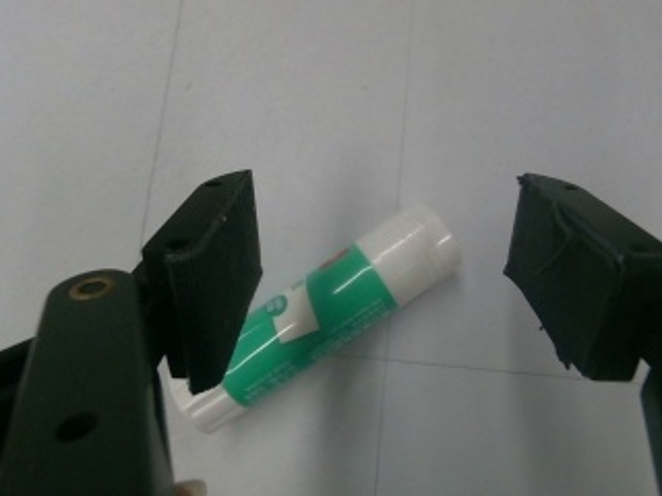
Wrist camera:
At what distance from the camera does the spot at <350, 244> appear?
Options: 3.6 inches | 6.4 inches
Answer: 6.4 inches
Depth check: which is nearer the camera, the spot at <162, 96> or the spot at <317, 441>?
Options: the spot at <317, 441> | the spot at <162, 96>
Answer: the spot at <317, 441>
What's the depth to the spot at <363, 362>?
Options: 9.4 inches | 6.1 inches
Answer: 6.1 inches
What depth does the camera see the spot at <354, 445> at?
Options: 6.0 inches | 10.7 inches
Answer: 6.0 inches
